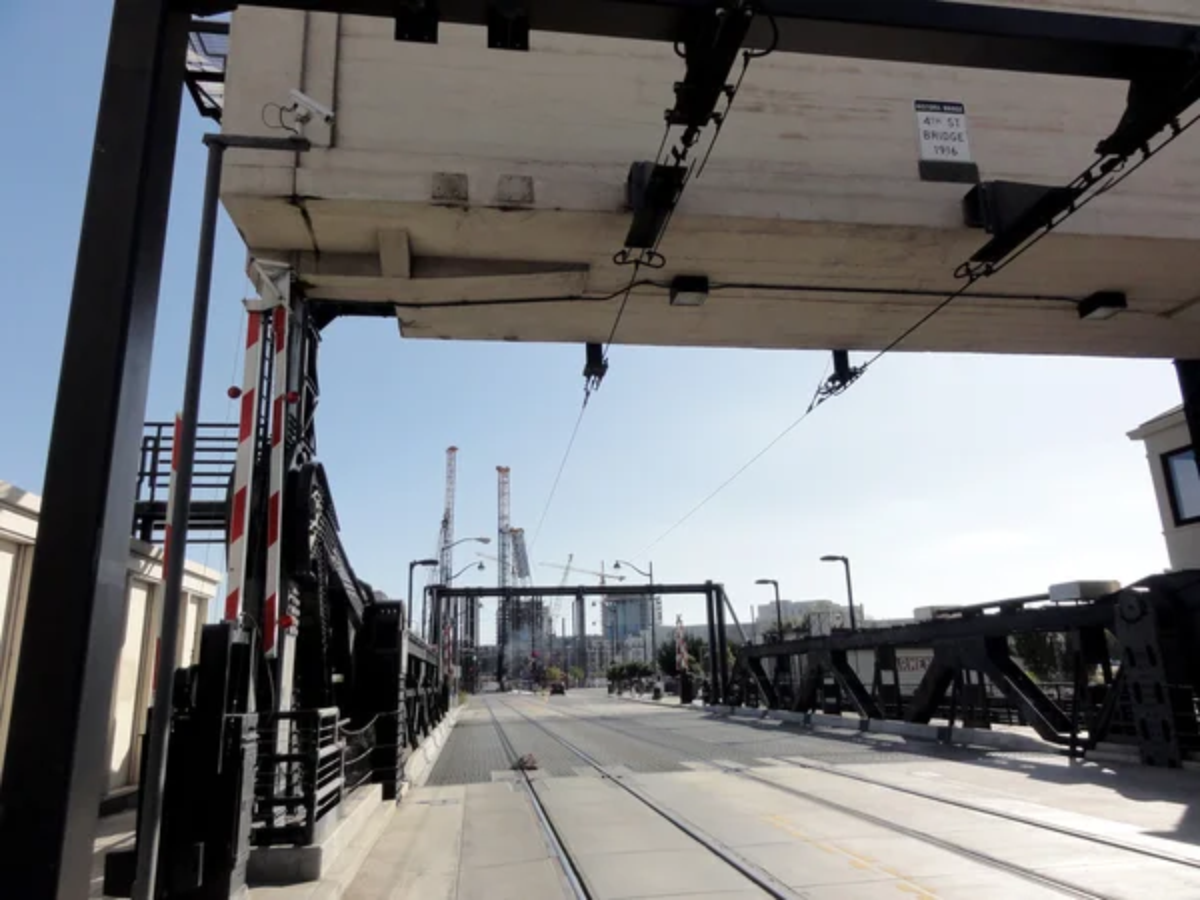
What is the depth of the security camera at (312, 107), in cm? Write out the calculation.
Edges: (290, 95), (334, 121)
Real size ≈ 35.4 cm
Apparent size = √((334 - 290)² + (121 - 95)²) = 51 px
Focal length ≈ 800 px
Distance = focal length × real size / apparent size = 800 × 35.4 / 51 = 555.3 cm
